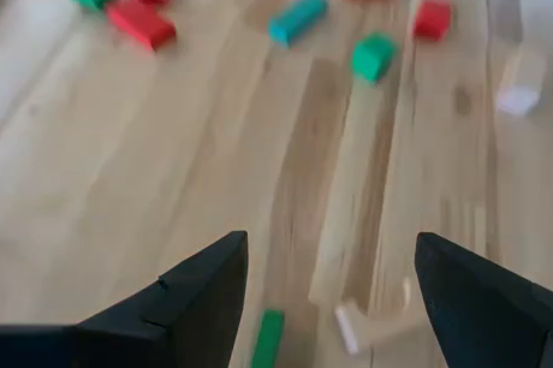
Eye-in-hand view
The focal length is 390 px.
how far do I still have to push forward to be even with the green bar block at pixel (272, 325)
Around 123 millimetres to go.

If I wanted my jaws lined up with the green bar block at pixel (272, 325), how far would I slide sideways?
My estimate is 32 millimetres to the left.

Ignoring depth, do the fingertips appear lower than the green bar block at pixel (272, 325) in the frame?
No.

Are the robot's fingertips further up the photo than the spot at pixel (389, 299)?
Yes.

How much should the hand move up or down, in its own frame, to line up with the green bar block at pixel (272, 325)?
That's 128 millimetres down, gripper frame.

